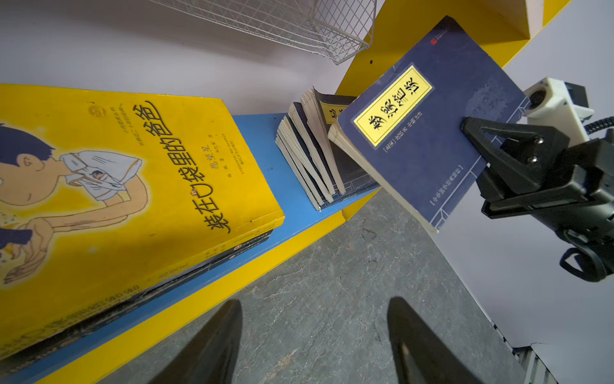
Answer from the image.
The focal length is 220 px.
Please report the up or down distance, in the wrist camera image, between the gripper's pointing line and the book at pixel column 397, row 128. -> 44mm up
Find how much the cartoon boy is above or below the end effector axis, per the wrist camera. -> 31mm up
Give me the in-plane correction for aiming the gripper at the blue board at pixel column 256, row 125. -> 83mm to the left; 17mm up
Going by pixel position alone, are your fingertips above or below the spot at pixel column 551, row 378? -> above
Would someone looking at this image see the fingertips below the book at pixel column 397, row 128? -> yes
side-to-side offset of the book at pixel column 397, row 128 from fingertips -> 84mm to the right
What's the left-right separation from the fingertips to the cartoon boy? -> 139mm to the left
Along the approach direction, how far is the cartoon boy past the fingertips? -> 76mm
